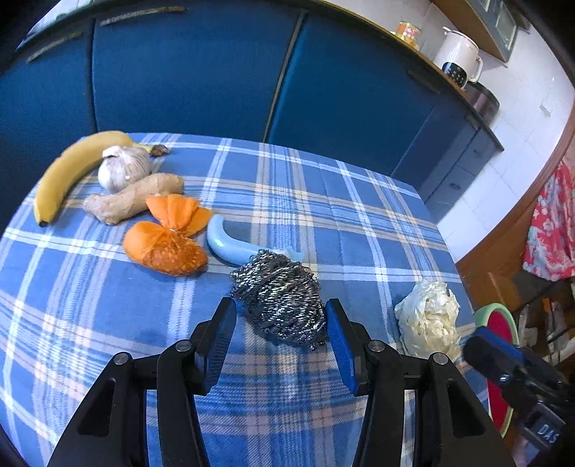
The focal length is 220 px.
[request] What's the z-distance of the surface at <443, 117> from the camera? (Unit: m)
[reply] 0.491
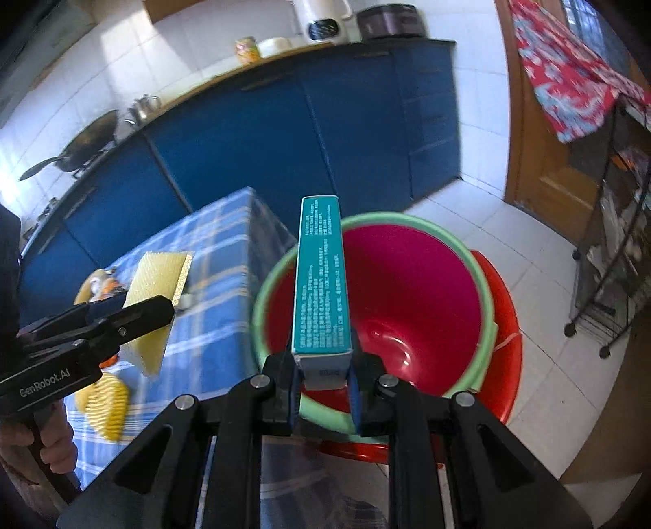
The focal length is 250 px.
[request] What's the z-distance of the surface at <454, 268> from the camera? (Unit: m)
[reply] 0.266
